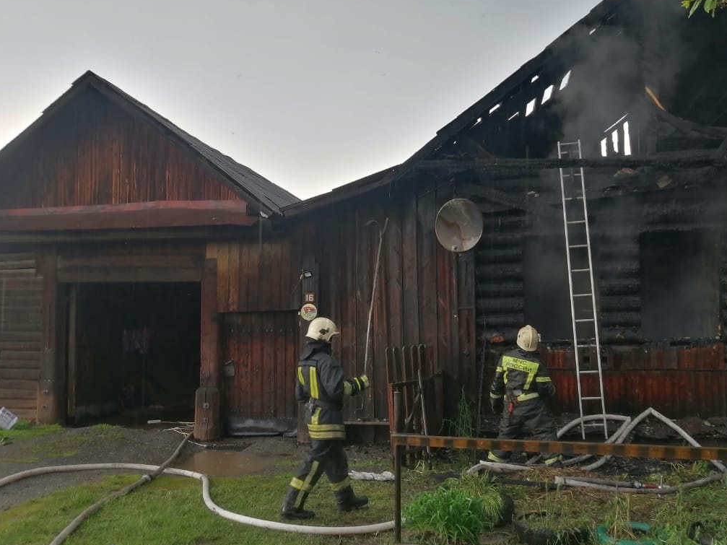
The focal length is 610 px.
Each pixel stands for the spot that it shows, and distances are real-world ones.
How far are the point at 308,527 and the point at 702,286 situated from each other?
671 centimetres

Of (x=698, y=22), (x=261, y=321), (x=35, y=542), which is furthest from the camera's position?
(x=261, y=321)

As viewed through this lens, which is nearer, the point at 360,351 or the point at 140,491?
the point at 140,491

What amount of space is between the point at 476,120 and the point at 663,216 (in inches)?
111

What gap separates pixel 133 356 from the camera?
1433 centimetres

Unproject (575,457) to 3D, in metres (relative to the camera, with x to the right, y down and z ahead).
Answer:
(2.60, 2.28, 7.50)

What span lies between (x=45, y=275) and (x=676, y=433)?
10671 millimetres

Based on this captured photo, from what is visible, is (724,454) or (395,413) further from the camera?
(395,413)

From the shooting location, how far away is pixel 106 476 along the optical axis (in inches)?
289

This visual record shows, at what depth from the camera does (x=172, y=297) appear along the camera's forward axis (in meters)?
15.7

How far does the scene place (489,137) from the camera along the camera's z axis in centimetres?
905

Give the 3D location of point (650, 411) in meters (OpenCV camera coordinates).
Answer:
(3.55, 1.73, 7.61)

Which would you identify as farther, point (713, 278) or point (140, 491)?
point (713, 278)

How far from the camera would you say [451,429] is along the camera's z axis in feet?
28.0

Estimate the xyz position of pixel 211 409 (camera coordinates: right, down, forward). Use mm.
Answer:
(-2539, 2297, 10025)

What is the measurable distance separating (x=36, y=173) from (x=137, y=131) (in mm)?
2214

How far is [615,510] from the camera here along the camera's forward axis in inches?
200

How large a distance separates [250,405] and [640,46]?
792 cm

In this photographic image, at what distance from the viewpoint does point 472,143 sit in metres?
8.72

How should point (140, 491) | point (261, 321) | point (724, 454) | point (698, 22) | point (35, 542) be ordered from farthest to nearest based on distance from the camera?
point (261, 321), point (698, 22), point (140, 491), point (35, 542), point (724, 454)

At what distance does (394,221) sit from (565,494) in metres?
4.86

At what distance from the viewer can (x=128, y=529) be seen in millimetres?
5199

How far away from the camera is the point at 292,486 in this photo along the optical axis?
5.62 meters
